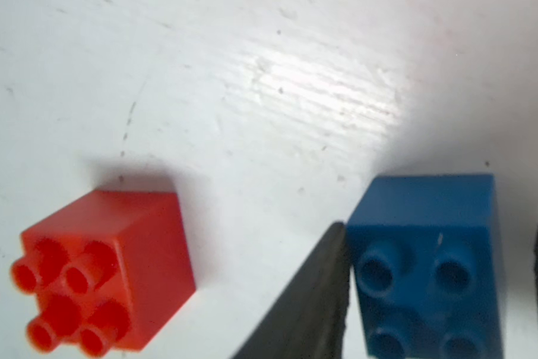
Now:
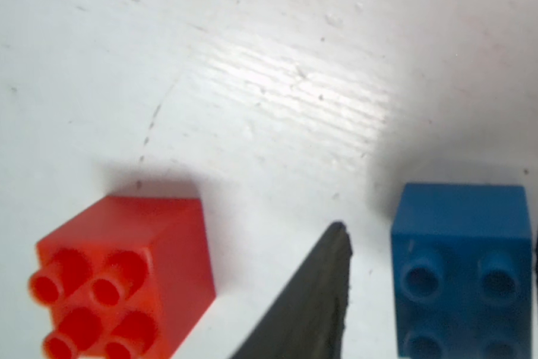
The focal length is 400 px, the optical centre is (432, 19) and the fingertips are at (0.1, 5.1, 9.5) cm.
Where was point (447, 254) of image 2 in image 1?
[402, 246]
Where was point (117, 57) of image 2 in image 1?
[95, 57]
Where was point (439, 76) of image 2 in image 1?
[394, 66]
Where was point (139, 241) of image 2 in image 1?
[108, 232]
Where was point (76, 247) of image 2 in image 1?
[54, 237]
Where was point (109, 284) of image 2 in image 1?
[79, 273]
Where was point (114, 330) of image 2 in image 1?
[89, 318]
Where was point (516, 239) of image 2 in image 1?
[471, 228]
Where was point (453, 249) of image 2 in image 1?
[408, 240]
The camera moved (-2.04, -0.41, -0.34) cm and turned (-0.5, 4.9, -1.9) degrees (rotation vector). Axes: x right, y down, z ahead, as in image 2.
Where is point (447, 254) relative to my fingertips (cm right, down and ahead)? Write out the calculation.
Same point in image 1: (402, 246)
Lens distortion: small
Without the rotation = (402, 246) rotated by (0.5, -4.9, 1.9) degrees = (360, 242)
Disparity in x = 360 − 447 = -87 px
Pixels from centre = 360 − 432 = -72 px
Depth = (focal length × move right − pixels from centre × move ahead) ÷ disparity = (400 × (-2.04) − (-72) × (-0.34)) ÷ (-87) = (-816 − 24.48) ÷ (-87) = -840.48 ÷ (-87) = 9.7 cm
Right of the camera ≈ 0.3 cm
Down from the camera ≈ 5.3 cm
Offset = (right, down, depth) − fingertips = (0.3, 5.3, 9.7) − (0.1, 5.1, 9.5) = (0.2, 0.2, 0.2) cm
Between the fingers? yes
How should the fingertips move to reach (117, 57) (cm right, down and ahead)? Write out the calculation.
Same point in image 1: (95, 57)
Lens distortion: small
Without the rotation = (95, 57) rotated by (0.5, -4.9, 1.9) degrees = (31, 44)
Disparity in x = 31 − 117 = -86 px
Pixels from centre = 31 − 432 = -401 px
Depth = (focal length × move right − pixels from centre × move ahead) ÷ disparity = (400 × (-2.04) − (-401) × (-0.34)) ÷ (-86) = (-816 − 136.34) ÷ (-86) = -952.34 ÷ (-86) = 11.1 cm
Right of the camera = (x − centre x) × depth ÷ focal length = (117 − 432) × 11.1 ÷ 400 = -8.7 cm
Down from the camera = (y − centre y) × depth ÷ focal length = (57 − 19) × 11.1 ÷ 400 = 1.1 cm
Offset = (right, down, depth) − fingertips = (-8.7, 1.1, 11.1) − (0.1, 5.1, 9.5) = (-8.8, -4.0, 1.6) cm
Between the fingers? no
